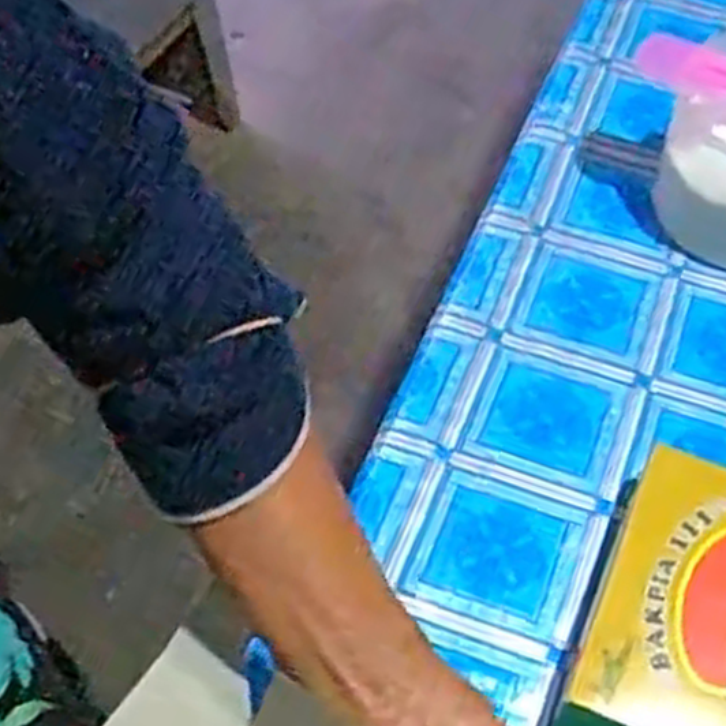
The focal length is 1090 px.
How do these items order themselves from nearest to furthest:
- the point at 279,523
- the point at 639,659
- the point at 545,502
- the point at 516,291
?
the point at 279,523 → the point at 639,659 → the point at 545,502 → the point at 516,291

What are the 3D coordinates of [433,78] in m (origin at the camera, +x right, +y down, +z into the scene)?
(0.127, -0.512, 1.934)

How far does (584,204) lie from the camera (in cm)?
76.9

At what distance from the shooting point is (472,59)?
188.7 centimetres

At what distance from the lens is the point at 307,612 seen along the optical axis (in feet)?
1.360

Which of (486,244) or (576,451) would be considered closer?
(576,451)

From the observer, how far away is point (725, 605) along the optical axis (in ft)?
1.778

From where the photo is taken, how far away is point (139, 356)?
396 millimetres

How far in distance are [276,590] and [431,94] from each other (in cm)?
164.1

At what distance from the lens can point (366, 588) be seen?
415 millimetres

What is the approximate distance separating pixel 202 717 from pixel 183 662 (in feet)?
0.075

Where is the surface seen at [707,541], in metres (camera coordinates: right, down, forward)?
(0.182, 0.094, 0.563)

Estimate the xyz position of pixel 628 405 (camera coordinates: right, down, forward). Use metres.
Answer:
(0.167, 0.027, 0.671)

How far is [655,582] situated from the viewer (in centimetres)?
55.1

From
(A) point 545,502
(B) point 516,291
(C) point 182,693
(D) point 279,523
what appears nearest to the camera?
(D) point 279,523

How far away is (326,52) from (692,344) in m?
1.501

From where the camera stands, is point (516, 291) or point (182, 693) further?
point (516, 291)

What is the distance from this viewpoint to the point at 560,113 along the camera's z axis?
31.79 inches

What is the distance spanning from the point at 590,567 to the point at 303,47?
1641mm

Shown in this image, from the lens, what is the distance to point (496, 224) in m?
0.762

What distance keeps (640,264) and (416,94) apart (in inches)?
51.23

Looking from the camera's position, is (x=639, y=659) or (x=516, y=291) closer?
(x=639, y=659)

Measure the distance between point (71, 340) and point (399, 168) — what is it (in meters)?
1.653
